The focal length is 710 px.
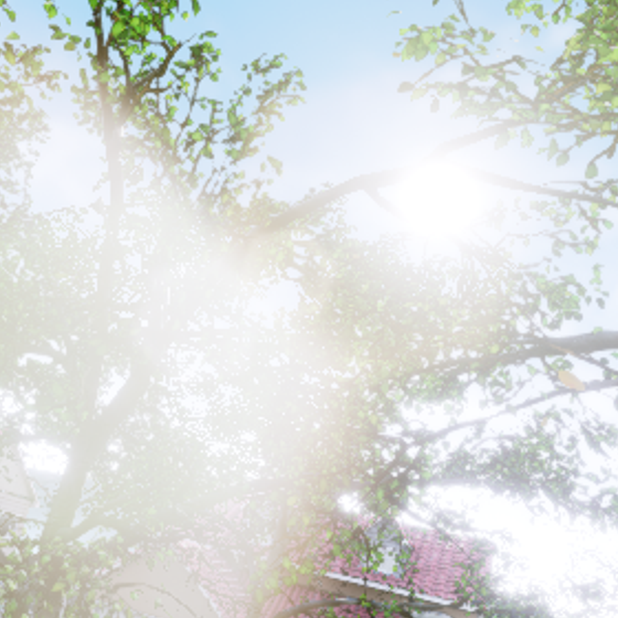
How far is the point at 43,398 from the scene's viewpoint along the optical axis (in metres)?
5.27

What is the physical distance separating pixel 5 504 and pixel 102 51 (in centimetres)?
3645

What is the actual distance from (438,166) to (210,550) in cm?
2791

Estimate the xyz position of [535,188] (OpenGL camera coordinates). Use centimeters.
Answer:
(275, 150, -901)

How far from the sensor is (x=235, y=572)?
111ft

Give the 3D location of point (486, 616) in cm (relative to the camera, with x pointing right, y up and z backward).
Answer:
(458, -811, -1932)

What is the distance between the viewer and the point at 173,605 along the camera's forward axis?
28.2 meters

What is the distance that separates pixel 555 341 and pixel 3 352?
9.22 metres

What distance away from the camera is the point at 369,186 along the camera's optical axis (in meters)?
9.71

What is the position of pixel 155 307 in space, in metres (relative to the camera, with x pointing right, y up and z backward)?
(-2.69, 0.03, -11.93)

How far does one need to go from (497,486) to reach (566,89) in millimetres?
7243

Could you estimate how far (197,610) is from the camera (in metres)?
27.9

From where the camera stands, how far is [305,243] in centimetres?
1263

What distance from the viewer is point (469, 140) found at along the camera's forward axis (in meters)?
8.95

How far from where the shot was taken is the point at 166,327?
436 inches

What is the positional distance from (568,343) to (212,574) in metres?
25.8

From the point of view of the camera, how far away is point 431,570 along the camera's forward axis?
33298 millimetres

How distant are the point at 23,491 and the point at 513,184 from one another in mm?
37935
